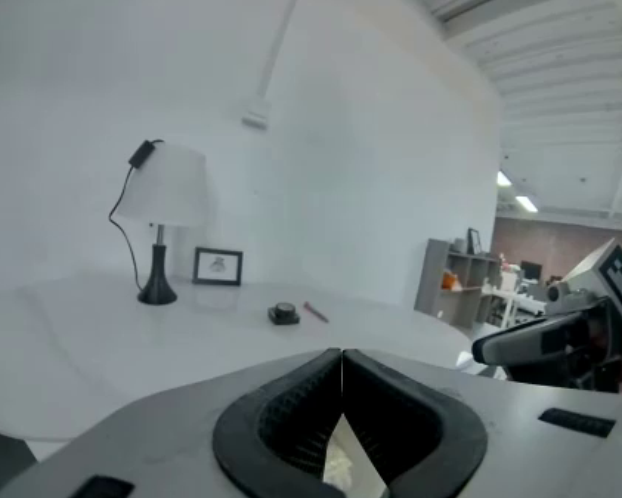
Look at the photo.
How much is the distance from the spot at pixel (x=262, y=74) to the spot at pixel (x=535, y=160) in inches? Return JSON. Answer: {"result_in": 147.5}
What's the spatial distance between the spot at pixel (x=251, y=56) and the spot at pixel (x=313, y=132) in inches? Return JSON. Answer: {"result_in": 14.0}
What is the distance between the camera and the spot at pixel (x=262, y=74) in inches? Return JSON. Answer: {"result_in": 25.9}
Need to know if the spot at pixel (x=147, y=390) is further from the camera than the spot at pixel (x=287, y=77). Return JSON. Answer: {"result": false}
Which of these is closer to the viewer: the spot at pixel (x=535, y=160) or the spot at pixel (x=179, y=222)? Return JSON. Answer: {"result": "spot at pixel (x=179, y=222)"}
